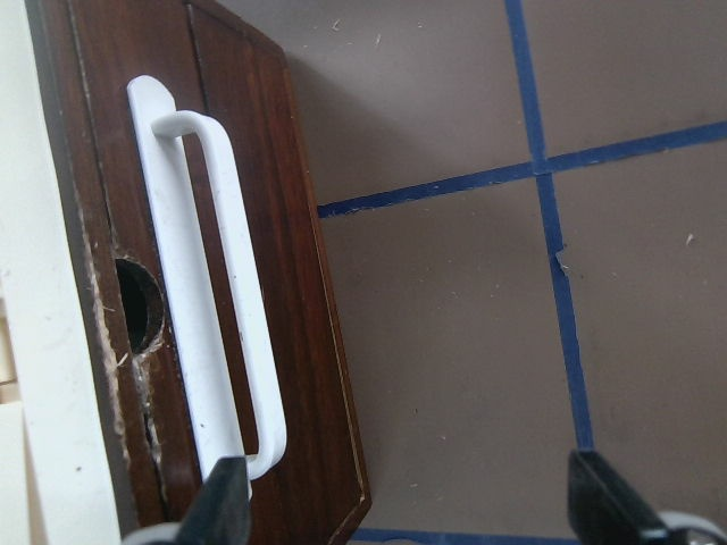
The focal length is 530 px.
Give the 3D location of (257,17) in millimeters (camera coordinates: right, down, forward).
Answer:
(-81, -193, 395)

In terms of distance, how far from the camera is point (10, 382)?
0.568 ft

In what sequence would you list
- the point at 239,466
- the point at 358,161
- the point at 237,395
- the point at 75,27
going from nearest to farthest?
the point at 239,466
the point at 75,27
the point at 237,395
the point at 358,161

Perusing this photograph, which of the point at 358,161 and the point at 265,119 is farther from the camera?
the point at 358,161

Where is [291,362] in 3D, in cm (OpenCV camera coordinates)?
(-4.4, 5.2, 31.3)

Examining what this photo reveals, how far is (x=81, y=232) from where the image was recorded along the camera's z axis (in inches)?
7.62

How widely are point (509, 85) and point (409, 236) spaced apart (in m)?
0.115

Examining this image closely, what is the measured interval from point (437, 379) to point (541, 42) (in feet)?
0.742

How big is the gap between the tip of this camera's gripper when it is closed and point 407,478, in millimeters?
231

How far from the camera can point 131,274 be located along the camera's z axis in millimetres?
213

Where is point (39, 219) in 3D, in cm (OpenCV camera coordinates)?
(-11.4, -1.9, 18.4)

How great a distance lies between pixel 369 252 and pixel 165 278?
0.572 feet

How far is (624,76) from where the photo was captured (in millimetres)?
309

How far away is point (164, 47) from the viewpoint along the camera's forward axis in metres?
0.255

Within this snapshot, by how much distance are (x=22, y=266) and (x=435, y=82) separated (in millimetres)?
268

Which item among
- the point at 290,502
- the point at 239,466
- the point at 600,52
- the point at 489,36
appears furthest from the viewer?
the point at 489,36

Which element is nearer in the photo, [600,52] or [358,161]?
[600,52]

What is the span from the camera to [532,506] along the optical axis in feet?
1.127

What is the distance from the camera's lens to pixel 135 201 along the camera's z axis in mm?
220

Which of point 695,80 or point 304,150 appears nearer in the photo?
point 695,80

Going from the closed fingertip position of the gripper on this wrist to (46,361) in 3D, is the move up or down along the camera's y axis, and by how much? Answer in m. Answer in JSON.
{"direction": "up", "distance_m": 0.028}

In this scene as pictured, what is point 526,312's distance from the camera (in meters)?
0.338

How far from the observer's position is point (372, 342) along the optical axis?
377 mm

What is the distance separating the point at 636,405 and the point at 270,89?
0.306 metres

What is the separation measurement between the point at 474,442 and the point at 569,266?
0.435 feet

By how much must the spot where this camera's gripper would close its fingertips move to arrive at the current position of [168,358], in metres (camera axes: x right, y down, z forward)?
(-0.094, -0.023, 0.060)

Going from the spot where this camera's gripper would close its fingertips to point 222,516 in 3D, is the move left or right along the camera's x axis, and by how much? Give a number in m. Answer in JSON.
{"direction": "left", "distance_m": 0.045}
